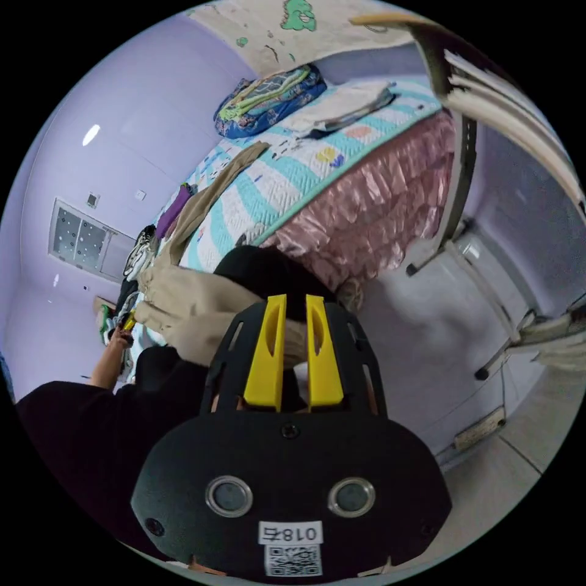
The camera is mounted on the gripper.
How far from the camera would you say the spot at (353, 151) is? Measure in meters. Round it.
0.32 meters.
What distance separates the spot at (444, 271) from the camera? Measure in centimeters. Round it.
60 centimeters.
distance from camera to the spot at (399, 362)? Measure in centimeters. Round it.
61 centimeters.
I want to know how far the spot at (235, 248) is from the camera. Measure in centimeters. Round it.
38 centimeters.
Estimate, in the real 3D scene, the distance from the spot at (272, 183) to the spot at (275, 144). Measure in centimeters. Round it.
33 centimeters.
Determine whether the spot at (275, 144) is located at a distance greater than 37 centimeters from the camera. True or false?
True.
